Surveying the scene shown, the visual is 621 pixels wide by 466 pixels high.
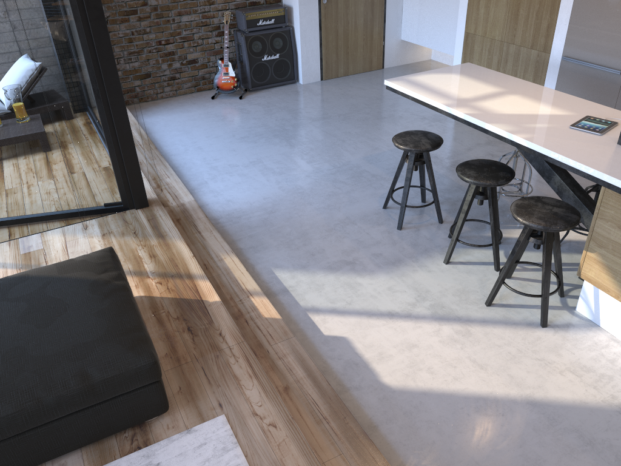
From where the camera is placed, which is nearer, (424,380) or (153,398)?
(153,398)

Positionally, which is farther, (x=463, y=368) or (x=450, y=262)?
(x=450, y=262)

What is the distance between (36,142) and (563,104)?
348 centimetres

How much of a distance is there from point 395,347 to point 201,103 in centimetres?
463

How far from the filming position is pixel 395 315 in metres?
3.18

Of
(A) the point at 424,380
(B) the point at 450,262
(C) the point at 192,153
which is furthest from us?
(C) the point at 192,153

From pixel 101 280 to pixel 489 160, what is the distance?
2426 millimetres

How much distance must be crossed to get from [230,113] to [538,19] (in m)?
3.33

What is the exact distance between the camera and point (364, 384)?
9.00 feet

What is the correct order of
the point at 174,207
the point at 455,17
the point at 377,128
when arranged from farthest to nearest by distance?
the point at 455,17 → the point at 377,128 → the point at 174,207

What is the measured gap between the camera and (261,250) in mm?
3814

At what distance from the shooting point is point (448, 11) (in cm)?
647

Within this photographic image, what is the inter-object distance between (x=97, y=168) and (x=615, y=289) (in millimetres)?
3330

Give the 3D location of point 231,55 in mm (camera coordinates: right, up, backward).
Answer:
(-1016, 2383, -6901)

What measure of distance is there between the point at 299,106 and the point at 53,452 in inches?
194

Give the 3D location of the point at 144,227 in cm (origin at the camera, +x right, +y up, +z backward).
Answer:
(-116, 10, -375)

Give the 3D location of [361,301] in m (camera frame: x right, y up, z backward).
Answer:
(0.31, -0.37, -3.29)

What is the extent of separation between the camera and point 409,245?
12.4 ft

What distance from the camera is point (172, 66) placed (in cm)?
662

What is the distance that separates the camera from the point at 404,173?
15.6 feet

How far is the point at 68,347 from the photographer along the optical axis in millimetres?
2221

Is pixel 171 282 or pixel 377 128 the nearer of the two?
pixel 171 282

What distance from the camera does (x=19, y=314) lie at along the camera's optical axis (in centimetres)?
241
